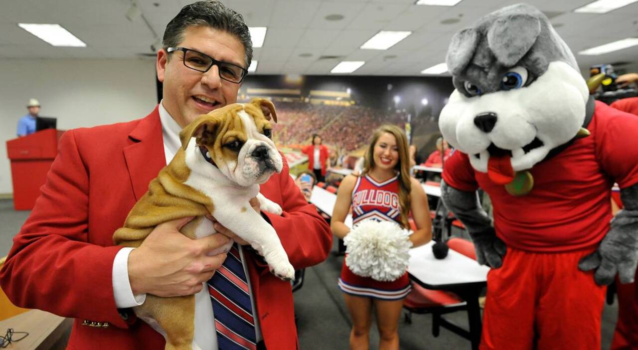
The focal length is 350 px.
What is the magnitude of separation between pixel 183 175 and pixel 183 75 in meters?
0.32

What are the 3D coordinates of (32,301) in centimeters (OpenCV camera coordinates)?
(-74, 33, 89)

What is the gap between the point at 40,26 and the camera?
6.93 m

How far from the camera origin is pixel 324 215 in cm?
446

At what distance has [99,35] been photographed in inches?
294

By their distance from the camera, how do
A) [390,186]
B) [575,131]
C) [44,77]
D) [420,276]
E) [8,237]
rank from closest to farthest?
[575,131] → [420,276] → [390,186] → [8,237] → [44,77]

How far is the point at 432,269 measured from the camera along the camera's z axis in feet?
6.98

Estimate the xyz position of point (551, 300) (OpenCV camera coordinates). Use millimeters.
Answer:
(1003, 541, 1491)

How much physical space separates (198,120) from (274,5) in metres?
5.86

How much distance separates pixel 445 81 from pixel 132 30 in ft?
33.2

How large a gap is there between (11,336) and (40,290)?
144cm

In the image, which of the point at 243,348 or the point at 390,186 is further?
the point at 390,186

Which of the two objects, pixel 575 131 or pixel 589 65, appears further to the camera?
pixel 589 65

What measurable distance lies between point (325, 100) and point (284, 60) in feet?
8.87

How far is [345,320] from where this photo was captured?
132 inches

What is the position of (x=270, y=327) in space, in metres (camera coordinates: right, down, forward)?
(-0.15, 0.47, 1.06)

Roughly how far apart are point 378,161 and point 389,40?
674 cm

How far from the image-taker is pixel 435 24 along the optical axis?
7.12 m

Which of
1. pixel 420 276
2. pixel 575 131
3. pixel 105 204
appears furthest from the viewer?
pixel 420 276

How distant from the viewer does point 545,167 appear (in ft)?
4.87

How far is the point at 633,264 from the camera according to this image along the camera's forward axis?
1.43m

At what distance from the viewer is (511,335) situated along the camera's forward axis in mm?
1581

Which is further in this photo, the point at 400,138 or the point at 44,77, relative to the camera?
the point at 44,77
